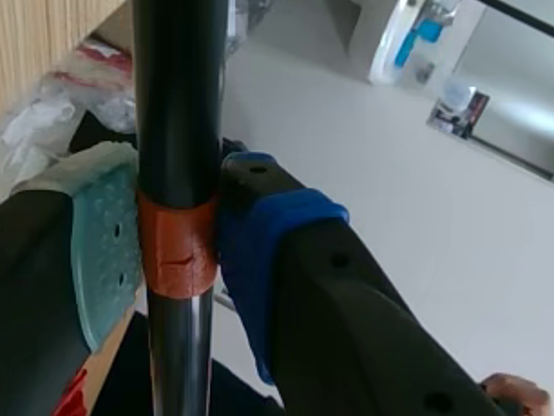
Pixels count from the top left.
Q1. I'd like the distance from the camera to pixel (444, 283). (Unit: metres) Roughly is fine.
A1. 2.21 metres

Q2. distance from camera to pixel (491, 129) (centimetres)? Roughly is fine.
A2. 217 centimetres

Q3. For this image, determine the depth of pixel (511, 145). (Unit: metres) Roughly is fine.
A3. 2.17 metres

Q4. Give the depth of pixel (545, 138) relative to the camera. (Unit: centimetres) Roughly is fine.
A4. 215 centimetres

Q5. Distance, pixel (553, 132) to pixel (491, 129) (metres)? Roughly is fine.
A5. 0.18 metres

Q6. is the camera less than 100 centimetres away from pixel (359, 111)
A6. no

